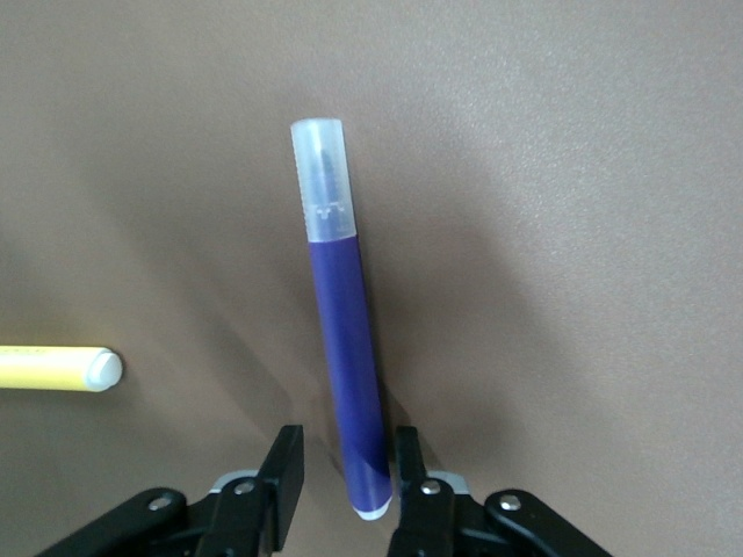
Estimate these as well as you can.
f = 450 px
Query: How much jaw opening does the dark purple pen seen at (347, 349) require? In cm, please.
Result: 1.5cm
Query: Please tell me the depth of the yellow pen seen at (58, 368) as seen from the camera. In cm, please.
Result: 15.5cm
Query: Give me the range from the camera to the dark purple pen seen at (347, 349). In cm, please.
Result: 14.1cm
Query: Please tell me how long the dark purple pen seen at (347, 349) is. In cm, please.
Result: 13.1cm
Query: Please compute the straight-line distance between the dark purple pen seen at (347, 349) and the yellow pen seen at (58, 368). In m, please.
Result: 0.103m
